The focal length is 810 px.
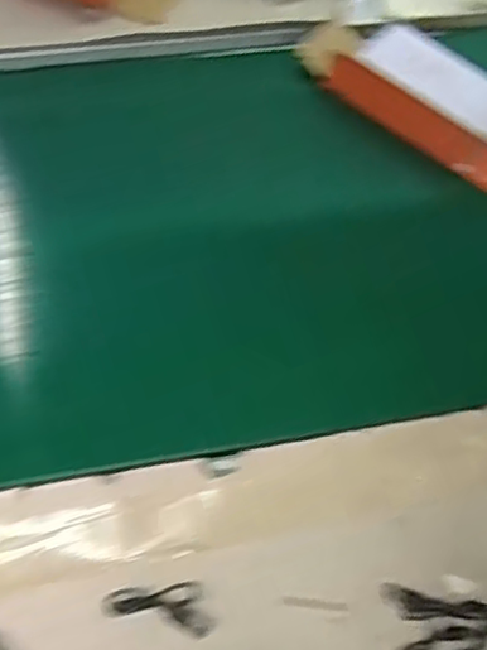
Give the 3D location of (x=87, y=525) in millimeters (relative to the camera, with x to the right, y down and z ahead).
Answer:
(-102, 131, 553)

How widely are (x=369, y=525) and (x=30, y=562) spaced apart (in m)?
0.224

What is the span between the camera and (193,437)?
1122mm

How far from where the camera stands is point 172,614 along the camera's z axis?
21.07 inches

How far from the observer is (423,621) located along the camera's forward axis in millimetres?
534

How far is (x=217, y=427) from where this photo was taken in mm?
1123

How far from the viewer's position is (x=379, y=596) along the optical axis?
546mm

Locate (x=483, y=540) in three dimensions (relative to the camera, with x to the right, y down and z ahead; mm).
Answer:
(166, 148, 566)

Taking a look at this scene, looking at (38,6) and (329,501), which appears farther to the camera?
(38,6)

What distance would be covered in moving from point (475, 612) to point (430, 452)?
10.6 cm

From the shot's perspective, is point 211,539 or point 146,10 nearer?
point 211,539

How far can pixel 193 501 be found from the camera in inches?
22.14

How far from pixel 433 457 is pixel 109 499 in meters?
0.227

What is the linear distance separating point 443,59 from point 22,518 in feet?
1.623

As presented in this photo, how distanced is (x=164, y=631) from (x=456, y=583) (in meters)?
0.193

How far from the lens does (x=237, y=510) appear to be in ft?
1.849

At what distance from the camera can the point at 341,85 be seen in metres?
0.746

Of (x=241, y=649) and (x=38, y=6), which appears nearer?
(x=241, y=649)

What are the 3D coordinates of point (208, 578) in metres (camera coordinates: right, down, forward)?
(-0.022, 0.164, 0.546)

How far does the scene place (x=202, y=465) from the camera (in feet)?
1.891

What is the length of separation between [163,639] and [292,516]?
111 mm
